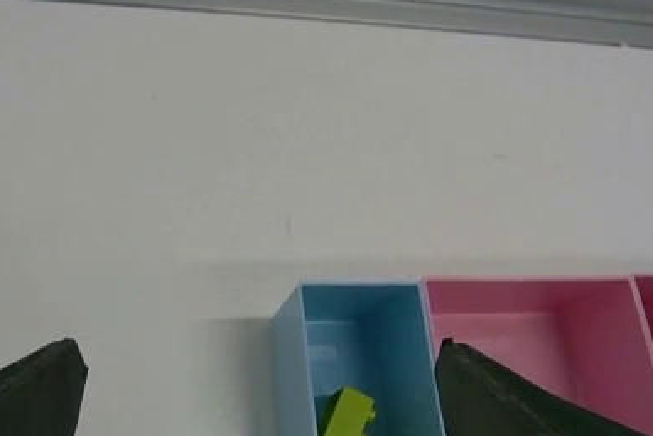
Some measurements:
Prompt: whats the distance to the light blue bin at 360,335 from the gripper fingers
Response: approx. 11.2 in

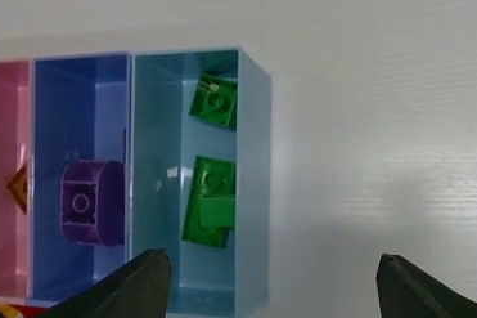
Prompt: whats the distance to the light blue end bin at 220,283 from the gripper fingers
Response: approx. 9.3 in

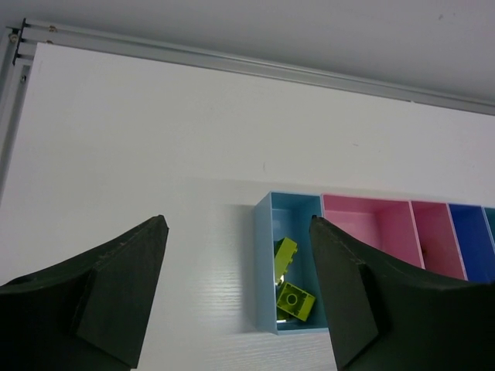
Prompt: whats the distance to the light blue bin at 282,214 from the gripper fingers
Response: approx. 12.2 in

